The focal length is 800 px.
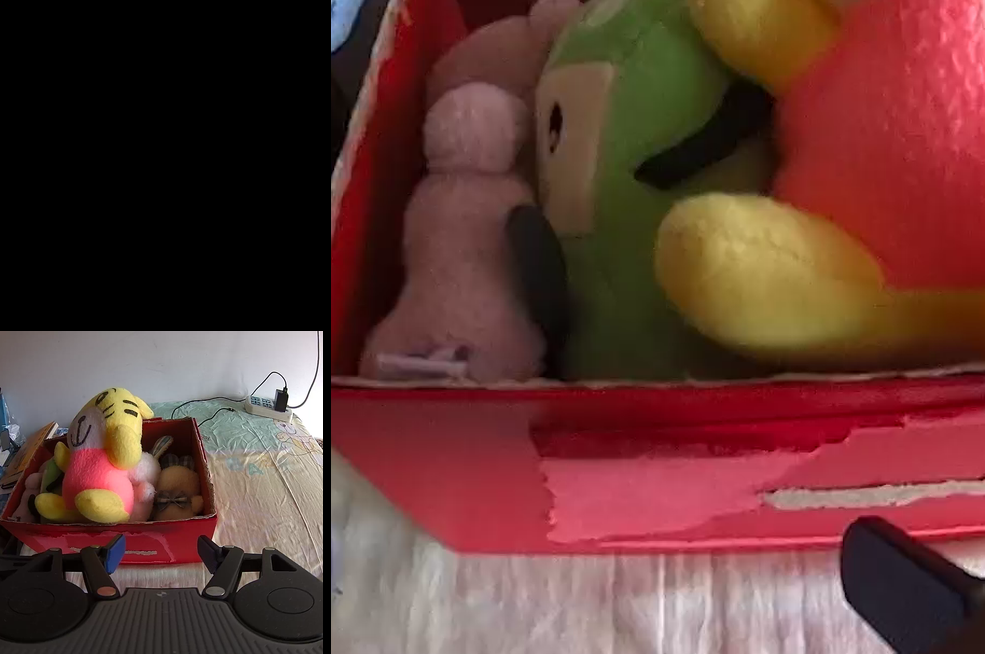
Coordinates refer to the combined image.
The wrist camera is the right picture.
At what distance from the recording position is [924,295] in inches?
6.24

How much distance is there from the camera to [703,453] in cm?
16.5

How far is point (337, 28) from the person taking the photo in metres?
0.481

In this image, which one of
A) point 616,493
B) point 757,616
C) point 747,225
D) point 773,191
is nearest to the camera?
point 747,225

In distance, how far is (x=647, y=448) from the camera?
0.166 m

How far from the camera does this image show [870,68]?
16.0 cm

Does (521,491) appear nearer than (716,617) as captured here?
Yes

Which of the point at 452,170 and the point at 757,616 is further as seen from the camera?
the point at 757,616

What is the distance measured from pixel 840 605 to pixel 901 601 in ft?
0.482

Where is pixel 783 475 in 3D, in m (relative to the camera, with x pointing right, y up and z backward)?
(0.031, -0.036, -0.192)

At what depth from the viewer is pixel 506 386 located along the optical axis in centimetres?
16.0

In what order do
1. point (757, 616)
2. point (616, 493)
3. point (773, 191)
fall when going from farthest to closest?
point (757, 616)
point (616, 493)
point (773, 191)

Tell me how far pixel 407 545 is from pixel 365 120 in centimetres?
15.4

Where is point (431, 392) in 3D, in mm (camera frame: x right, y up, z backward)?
(-47, -14, -161)

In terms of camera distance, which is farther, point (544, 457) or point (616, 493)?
point (616, 493)

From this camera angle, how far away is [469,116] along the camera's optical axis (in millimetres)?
199

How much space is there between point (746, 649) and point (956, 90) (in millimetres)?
184

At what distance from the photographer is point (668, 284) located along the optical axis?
0.160 metres

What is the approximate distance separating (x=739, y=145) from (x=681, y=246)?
4.3cm

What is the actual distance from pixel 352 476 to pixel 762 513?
0.164 metres

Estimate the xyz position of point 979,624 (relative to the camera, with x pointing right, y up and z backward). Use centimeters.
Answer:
(3.8, -3.4, -8.4)

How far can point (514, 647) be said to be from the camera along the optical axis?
0.835 feet

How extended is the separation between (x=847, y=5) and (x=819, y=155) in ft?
0.117
